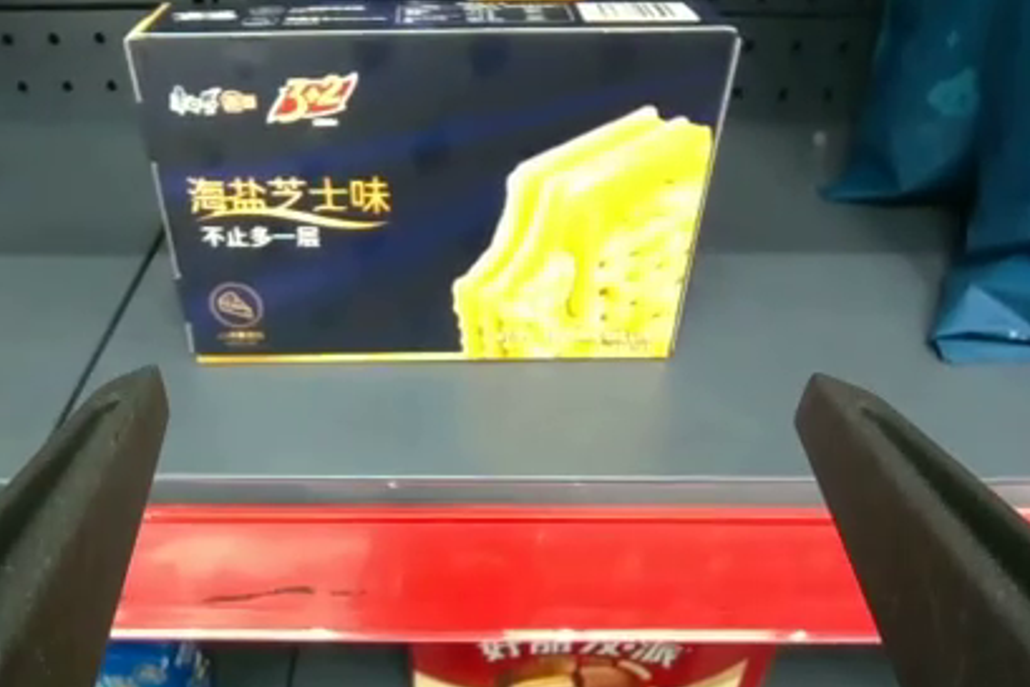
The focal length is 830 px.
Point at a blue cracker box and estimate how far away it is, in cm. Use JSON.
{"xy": [434, 184], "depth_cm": 30.7}
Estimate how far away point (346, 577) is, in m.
0.296
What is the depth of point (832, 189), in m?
0.457
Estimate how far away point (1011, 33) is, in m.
0.359
